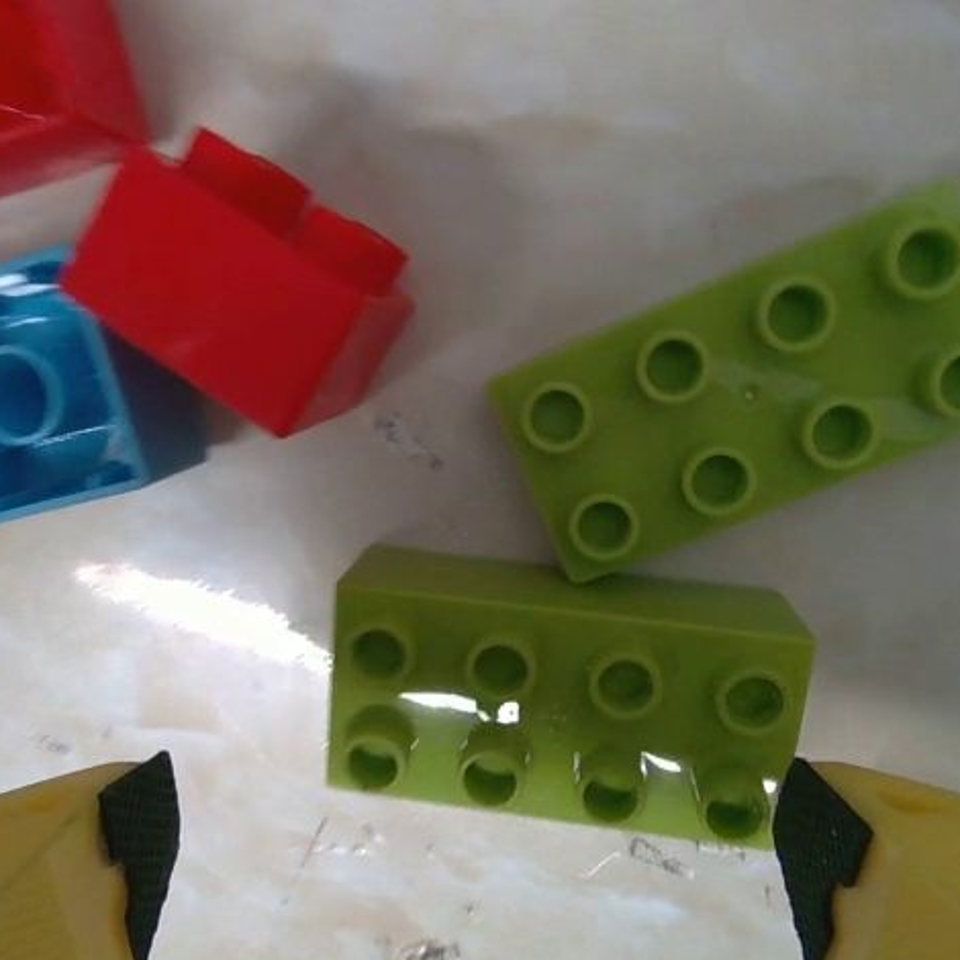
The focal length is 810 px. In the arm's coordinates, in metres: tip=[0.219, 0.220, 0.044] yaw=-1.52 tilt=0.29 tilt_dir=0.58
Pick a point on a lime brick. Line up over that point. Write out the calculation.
Lime brick: pixel (568, 697)
Where the gripper would land: (489, 740)
Offset right in the picture: about 0.010 m
Offset up in the picture: about 0.005 m
Picture right, in the arm's axes = (cos(yaw), sin(yaw)) = (cos(-1.52), sin(-1.52)) = (0.051, -0.999)
Picture up, in the arm's axes = (-sin(yaw), cos(yaw)) = (0.999, 0.051)
Move = offset right * picture right + offset up * picture up = 0.010 * (0.051, -0.999) + 0.005 * (0.999, 0.051) = (0.006, -0.010) m
Goal = tip + move = (0.219, 0.220) + (0.006, -0.010) = (0.225, 0.210) m
Length of the move = sqrt(0.006^2 + (-0.010)^2) = 0.012 m
Lined up before moving (within 0.02 m)? 0.012 < 0.02, so yes
